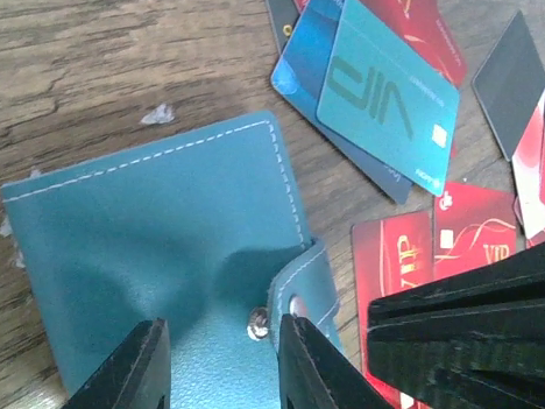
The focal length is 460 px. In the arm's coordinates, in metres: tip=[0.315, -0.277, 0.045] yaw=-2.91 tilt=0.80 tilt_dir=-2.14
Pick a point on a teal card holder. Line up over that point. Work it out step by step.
Teal card holder: pixel (179, 228)
Going straight down, the gripper lands at: (183, 331)
Error right in the picture ≈ -0.002 m
Error up in the picture ≈ 0.024 m
Picture right, in the arm's axes = (cos(yaw), sin(yaw)) = (cos(-2.91), sin(-2.91)) = (-0.973, -0.230)
Picture up, in the arm's axes = (-sin(yaw), cos(yaw)) = (0.230, -0.973)
Move = error right * picture right + error up * picture up = -0.002 * (-0.973, -0.230) + 0.024 * (0.230, -0.973) = (0.007, -0.023) m
New position = tip + move = (0.315, -0.277) + (0.007, -0.023) = (0.322, -0.300) m
Distance to move = sqrt(0.007^2 + (-0.023)^2) = 0.024 m
Lined up already (within 0.02 m)? 0.024 >= 0.02, so no
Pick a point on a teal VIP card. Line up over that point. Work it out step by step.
Teal VIP card: pixel (384, 99)
Going straight down, the gripper lands at: (183, 331)
Error right in the picture ≈ 0.104 m
Error up in the picture ≈ 0.074 m
Picture right, in the arm's axes = (cos(yaw), sin(yaw)) = (cos(-2.91), sin(-2.91)) = (-0.973, -0.230)
Picture up, in the arm's axes = (-sin(yaw), cos(yaw)) = (0.230, -0.973)
Move = error right * picture right + error up * picture up = 0.104 * (-0.973, -0.230) + 0.074 * (0.230, -0.973) = (-0.084, -0.096) m
New position = tip + move = (0.315, -0.277) + (-0.084, -0.096) = (0.231, -0.373) m
Distance to move = sqrt((-0.084)^2 + (-0.096)^2) = 0.128 m
Lined up already (within 0.02 m)? 0.128 >= 0.02, so no
